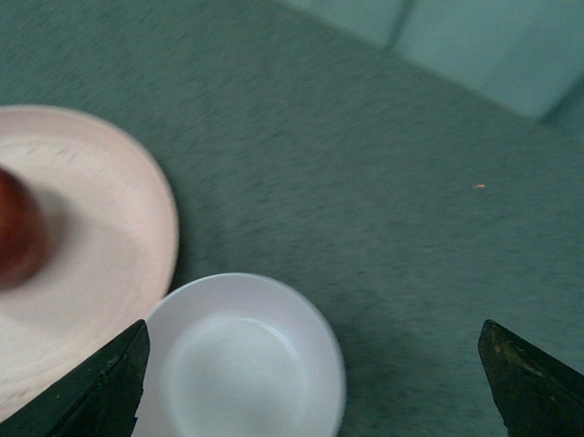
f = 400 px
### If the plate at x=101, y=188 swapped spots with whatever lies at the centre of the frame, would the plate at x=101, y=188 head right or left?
Right.

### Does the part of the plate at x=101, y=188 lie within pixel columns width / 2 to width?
No.

